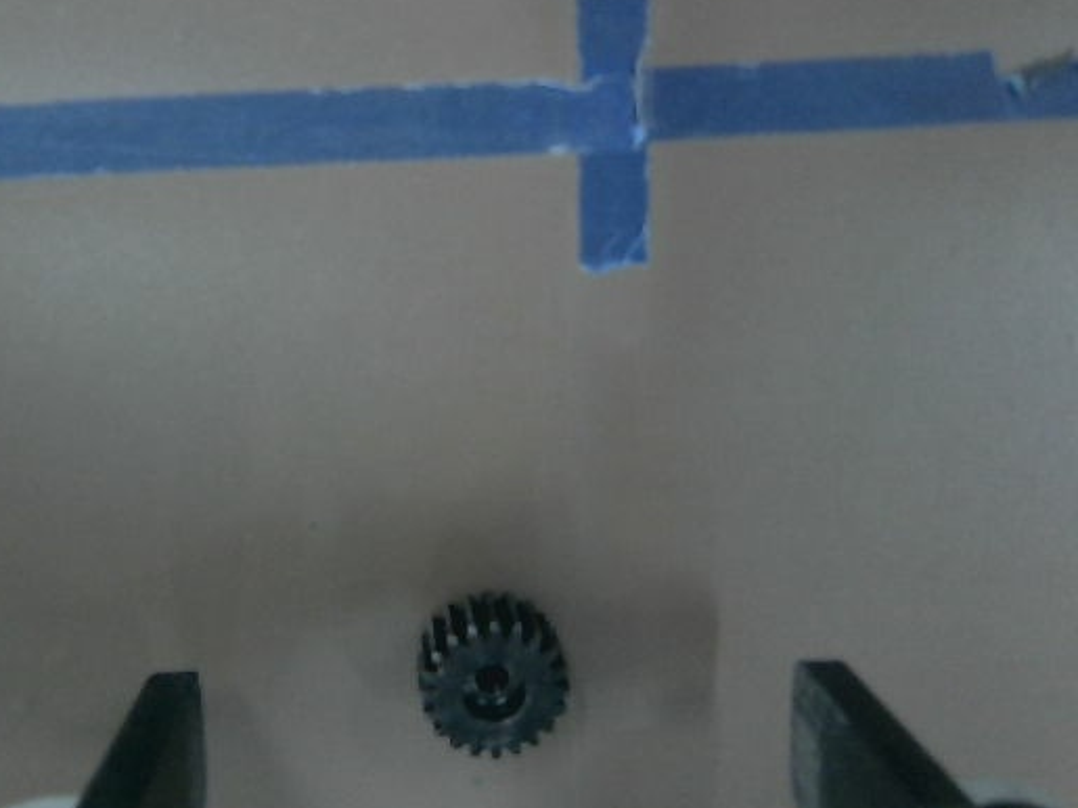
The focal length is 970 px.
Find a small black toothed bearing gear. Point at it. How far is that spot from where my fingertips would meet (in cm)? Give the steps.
Where the fingertips would meet: at (489, 688), depth ≈ 16.0 cm
Small black toothed bearing gear: at (495, 683), depth ≈ 14.4 cm
Forward = object depth - fingertip depth = 14.4 - 16.0 = -1.6 cm
Right of the fingertips ≈ 0.0 cm
Down from the fingertips ≈ -0.6 cm
Total distance = √(forward² + right² + down²) = √((-1.6)² + 0.0² + (-0.6)²) = 1.7 cm
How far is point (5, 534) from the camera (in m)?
0.142
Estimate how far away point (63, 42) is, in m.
0.129
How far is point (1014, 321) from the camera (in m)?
0.144
